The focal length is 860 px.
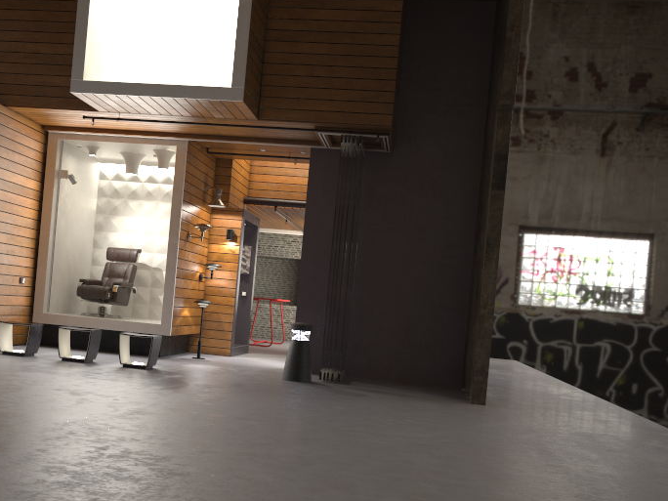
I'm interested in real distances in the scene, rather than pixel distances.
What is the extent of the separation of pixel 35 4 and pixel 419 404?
685 centimetres

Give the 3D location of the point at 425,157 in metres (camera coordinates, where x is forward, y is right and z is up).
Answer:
(11.66, 1.20, 1.21)

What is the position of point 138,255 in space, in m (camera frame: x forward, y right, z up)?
(13.07, -2.99, -0.07)

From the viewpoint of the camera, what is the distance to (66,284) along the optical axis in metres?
12.6

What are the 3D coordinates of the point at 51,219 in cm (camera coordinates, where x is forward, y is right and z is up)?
(1193, -396, 44)

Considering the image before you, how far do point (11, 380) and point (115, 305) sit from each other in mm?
6012

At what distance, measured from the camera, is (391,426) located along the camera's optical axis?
6902 millimetres

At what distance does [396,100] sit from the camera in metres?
10.9

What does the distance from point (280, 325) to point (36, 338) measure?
11263mm

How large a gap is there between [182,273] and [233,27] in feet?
11.1

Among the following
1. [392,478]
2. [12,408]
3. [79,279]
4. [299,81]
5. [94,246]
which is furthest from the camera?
[94,246]

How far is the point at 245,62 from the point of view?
956 cm

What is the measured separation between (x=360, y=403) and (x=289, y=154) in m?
5.28

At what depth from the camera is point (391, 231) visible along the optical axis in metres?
11.6

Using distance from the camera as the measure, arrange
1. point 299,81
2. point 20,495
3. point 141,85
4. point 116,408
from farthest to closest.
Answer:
point 299,81, point 141,85, point 116,408, point 20,495

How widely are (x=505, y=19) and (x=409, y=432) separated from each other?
521 cm

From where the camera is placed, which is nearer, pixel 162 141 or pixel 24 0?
pixel 24 0

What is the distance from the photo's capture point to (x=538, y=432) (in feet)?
24.5

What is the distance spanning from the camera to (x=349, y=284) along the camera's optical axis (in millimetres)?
10646

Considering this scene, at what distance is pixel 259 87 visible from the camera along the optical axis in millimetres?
10425

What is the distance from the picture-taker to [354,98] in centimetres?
1037

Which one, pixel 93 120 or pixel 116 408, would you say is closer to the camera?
pixel 116 408
